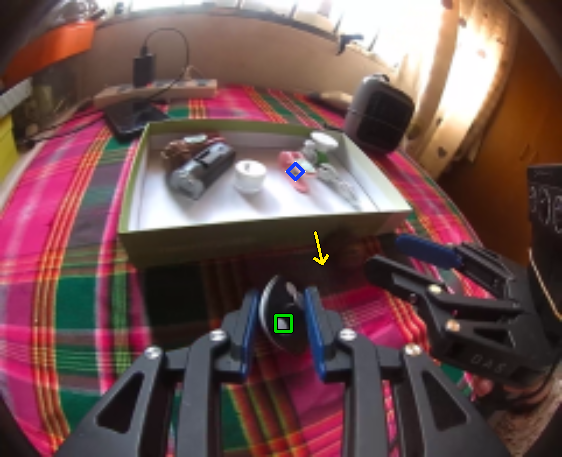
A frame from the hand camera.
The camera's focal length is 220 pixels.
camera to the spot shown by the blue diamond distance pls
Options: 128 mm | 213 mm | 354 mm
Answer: 213 mm
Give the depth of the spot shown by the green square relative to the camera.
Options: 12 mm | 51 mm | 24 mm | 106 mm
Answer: 106 mm
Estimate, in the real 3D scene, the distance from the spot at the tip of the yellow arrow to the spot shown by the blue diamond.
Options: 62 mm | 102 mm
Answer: 102 mm
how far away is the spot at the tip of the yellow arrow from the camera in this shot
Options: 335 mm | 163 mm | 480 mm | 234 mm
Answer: 163 mm
